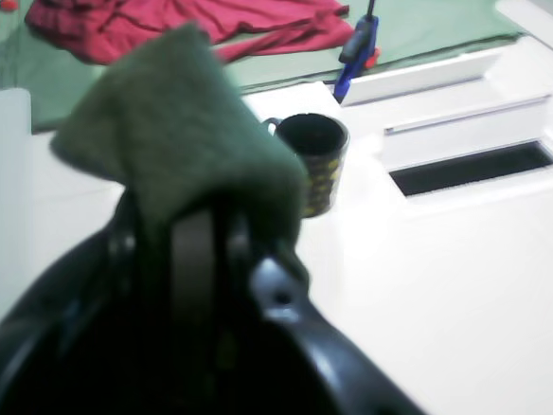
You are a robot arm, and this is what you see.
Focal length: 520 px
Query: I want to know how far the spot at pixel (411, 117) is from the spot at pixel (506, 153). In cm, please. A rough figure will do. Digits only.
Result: 12
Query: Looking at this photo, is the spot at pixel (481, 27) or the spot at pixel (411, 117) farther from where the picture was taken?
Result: spot at pixel (481, 27)
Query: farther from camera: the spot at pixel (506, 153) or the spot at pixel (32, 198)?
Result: spot at pixel (506, 153)
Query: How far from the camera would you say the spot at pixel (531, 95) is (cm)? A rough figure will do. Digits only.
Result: 78
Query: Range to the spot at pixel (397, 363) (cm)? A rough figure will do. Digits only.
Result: 50
